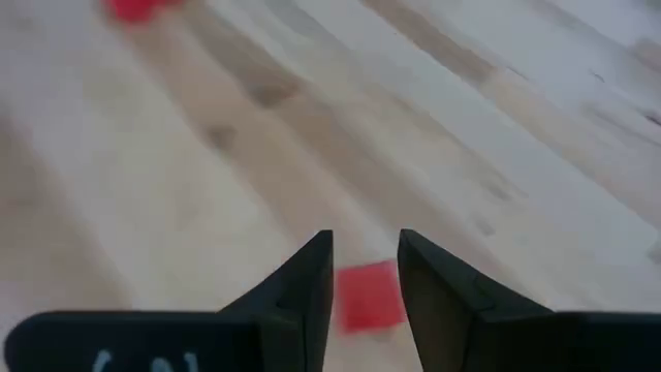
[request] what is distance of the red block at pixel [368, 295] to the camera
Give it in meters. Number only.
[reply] 0.181
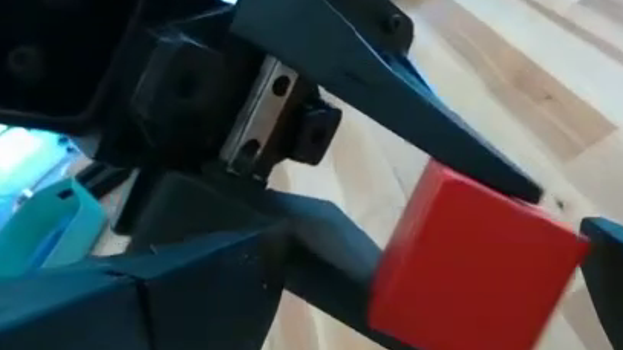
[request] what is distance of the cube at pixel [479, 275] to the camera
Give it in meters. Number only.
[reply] 0.085
